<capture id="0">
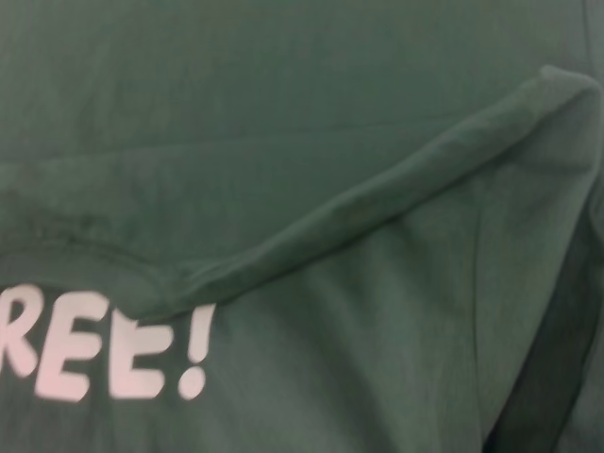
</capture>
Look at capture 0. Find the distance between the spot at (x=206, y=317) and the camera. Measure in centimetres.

26.0 cm

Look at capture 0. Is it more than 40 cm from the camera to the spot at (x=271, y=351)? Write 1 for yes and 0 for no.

0

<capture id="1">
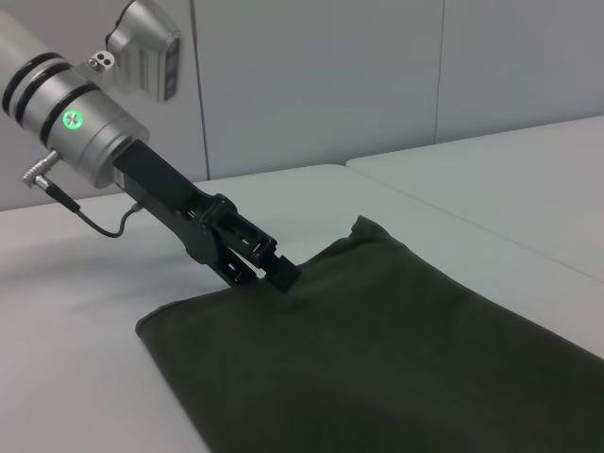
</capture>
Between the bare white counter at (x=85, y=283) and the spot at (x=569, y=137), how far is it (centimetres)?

76.8 cm

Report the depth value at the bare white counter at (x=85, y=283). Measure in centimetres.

50.0 cm

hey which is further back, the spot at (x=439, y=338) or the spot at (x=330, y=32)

the spot at (x=330, y=32)

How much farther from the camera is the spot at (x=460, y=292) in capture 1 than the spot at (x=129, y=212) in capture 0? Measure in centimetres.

14.5 cm

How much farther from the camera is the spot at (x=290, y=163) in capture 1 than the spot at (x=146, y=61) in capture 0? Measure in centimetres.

49.1 cm

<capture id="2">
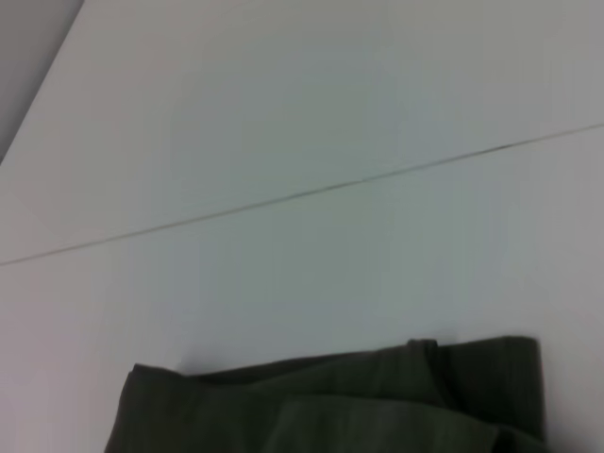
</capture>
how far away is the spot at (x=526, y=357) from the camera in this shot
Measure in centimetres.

24.3 cm

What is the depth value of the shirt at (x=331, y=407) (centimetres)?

26.4 cm

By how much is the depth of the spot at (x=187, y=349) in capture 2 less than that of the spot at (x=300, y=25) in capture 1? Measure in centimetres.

38.2 cm

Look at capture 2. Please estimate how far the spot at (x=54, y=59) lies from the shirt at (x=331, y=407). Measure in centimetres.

85.0 cm

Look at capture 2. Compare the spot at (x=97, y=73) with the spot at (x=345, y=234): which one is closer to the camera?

the spot at (x=345, y=234)

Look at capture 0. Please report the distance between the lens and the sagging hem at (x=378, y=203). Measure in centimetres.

24.8 cm

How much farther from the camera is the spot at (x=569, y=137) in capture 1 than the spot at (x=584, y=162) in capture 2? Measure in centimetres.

63.3 cm

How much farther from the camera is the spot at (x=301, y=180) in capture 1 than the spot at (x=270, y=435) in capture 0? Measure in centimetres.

53.5 cm

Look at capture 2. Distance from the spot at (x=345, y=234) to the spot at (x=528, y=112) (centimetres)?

12.7 cm

